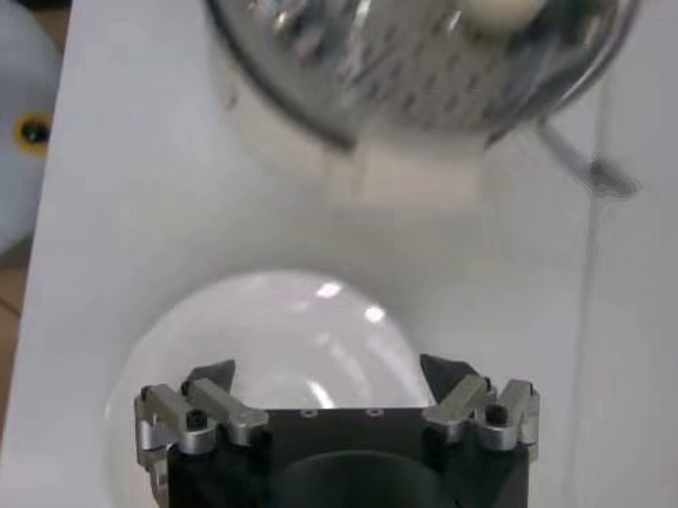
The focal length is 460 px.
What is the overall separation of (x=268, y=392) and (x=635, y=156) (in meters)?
0.520

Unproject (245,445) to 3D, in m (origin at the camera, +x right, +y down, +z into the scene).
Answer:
(-0.031, 0.062, 0.145)

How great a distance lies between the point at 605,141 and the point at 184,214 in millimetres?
498

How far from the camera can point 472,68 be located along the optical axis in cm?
35.5

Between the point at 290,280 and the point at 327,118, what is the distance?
17.5cm

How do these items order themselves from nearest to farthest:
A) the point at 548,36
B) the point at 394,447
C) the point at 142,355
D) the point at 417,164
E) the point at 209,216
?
the point at 394,447
the point at 417,164
the point at 548,36
the point at 142,355
the point at 209,216

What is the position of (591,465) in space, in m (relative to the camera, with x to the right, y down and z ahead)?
(0.292, 0.245, 0.537)

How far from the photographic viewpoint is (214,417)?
156mm

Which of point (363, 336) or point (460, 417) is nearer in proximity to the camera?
point (460, 417)

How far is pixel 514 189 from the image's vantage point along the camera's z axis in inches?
20.96

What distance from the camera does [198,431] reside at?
141mm

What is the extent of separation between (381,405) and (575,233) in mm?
306

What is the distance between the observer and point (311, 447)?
0.472ft

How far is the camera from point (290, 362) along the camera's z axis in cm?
44.4

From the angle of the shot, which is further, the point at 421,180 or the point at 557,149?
the point at 557,149

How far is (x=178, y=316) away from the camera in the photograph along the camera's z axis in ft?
1.326

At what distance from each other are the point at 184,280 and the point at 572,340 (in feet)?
1.446

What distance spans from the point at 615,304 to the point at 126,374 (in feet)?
1.792

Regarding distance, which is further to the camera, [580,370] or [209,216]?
[580,370]

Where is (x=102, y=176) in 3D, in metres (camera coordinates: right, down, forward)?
(-0.221, -0.073, 0.412)

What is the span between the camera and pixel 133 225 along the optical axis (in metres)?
0.417

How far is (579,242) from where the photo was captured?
552 millimetres

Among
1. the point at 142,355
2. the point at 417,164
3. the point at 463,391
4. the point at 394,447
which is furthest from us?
the point at 142,355
